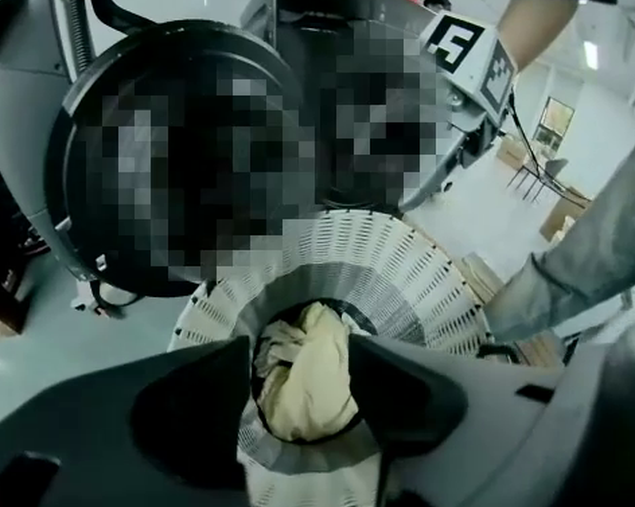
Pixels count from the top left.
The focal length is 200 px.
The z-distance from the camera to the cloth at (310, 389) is 38.2 centimetres.
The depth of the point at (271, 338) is 46.1 centimetres.
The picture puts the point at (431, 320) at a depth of 34.5 centimetres.
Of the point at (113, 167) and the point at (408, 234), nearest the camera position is the point at (113, 167).
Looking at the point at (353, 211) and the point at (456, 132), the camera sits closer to the point at (456, 132).
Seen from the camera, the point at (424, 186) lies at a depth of 16.6 centimetres.
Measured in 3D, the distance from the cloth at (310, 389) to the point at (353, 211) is 36.6 centimetres.
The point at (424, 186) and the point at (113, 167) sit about 32.0 centimetres from each other.
